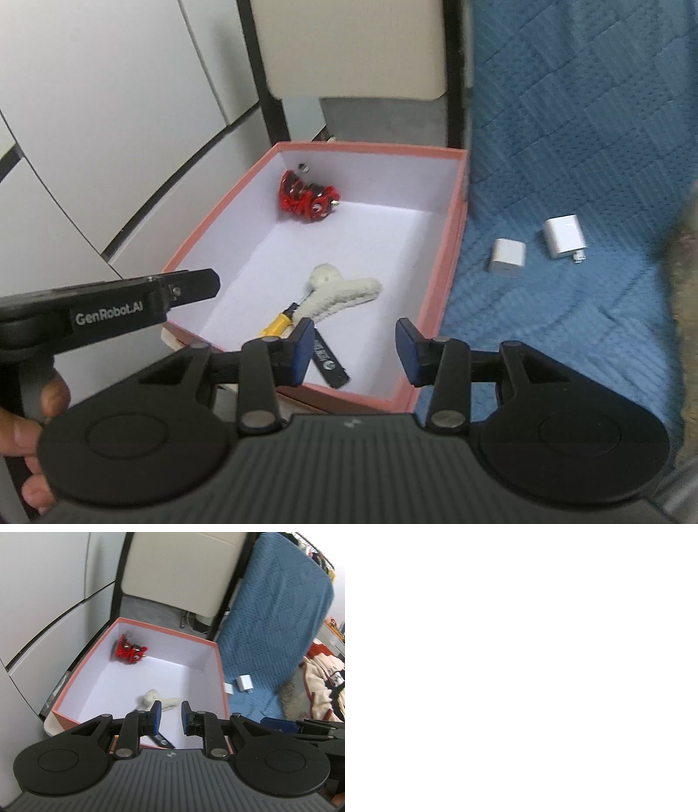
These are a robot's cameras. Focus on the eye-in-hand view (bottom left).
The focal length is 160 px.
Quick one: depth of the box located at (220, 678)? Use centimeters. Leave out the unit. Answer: 36.4
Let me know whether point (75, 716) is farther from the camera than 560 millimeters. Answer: No.
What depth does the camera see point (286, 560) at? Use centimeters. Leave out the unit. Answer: 29.2
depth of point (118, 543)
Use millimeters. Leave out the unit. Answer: 481
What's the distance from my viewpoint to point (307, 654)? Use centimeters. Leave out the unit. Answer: 49.9
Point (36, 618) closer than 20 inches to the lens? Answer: Yes.
